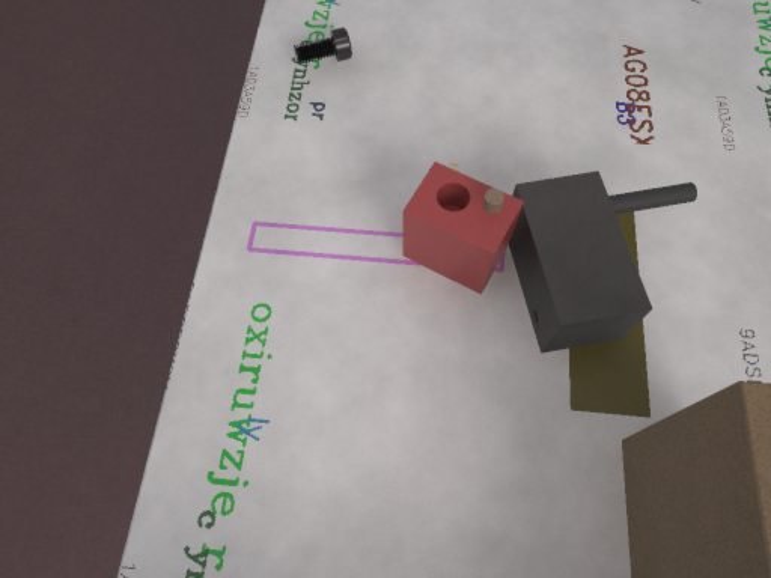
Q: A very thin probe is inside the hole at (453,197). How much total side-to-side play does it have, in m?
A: 0.021 metres
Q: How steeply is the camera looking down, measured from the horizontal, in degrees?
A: 66 deg
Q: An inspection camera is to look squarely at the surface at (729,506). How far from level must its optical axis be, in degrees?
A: 0 deg
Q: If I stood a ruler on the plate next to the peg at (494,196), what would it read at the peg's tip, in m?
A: 0.010 metres
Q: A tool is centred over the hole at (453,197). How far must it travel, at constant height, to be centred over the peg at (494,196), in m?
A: 0.024 metres
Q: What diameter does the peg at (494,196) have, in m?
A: 0.012 metres
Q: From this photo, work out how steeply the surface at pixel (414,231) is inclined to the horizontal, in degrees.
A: 90 deg
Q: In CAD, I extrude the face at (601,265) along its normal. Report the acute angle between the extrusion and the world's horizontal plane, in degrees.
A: 90 deg
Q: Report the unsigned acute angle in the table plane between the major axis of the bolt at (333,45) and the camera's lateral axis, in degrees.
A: 16 deg
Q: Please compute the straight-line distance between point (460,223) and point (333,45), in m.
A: 0.216 metres
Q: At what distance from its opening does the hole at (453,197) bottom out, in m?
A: 0.026 metres
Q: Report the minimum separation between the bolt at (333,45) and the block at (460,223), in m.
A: 0.155 metres
